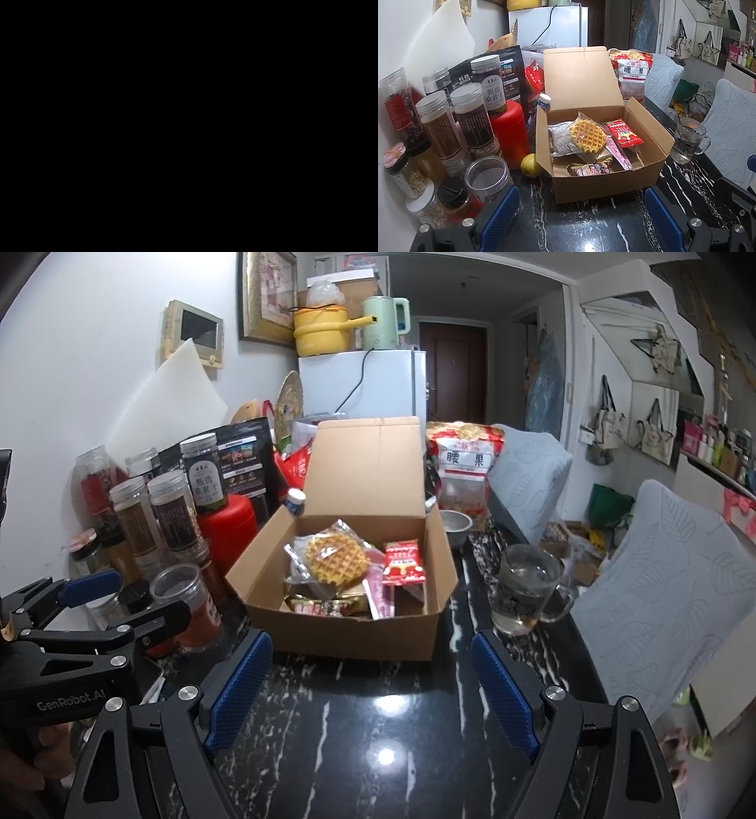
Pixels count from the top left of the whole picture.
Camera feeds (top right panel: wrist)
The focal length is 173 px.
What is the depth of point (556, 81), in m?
0.50
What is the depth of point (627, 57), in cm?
58.1
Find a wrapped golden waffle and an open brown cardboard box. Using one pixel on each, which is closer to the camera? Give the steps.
Wrapped golden waffle: at (588, 135), depth ≈ 39.3 cm
Open brown cardboard box: at (601, 181), depth ≈ 30.7 cm
Comparison: 30.7 < 39.3
Closer: open brown cardboard box
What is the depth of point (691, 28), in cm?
161.1
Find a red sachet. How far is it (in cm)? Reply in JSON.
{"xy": [624, 134], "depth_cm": 43.2}
